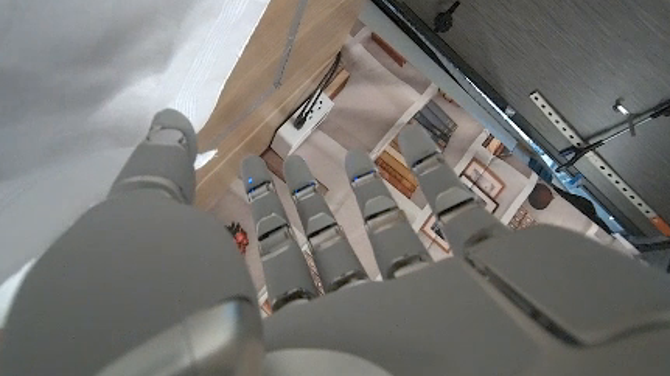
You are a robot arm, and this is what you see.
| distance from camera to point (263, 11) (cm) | 29.9 |
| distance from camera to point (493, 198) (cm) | 84.6 |
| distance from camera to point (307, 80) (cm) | 61.6 |
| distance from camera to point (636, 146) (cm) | 177.8 |
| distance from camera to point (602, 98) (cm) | 174.2 |
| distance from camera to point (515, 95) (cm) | 202.4 |
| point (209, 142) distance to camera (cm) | 41.1 |
